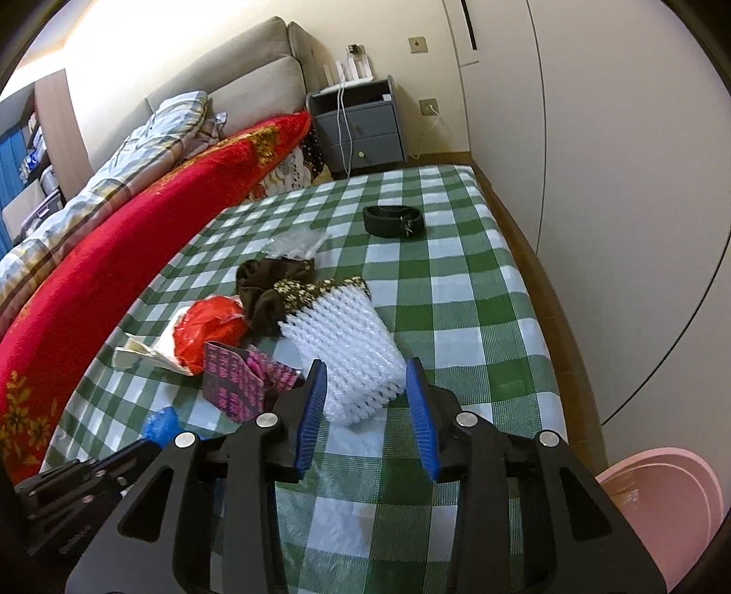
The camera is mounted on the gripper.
Distance of the white bubble wrap at (347,352) from the lens, in cm? Number only. 15.9
Distance of the spot at (329,148) from the lens, in cm? Number only. 98.6
Distance of the spot at (369,409) from the lens, in cm? Number only. 14.5
Distance of the spot at (558,244) from the lens, in cm? Number only. 46.0
Distance of the spot at (253,147) from the lens, in cm? Number only. 64.8
Distance of the spot at (457,87) from the lens, in cm? Number only. 100.4
Give me the depth of the spot at (362,317). Measure in cm. Number only. 17.4
Tell me how far into the scene the spot at (483,270) sits, measured from the camera. Measure in cm. Number only. 21.7
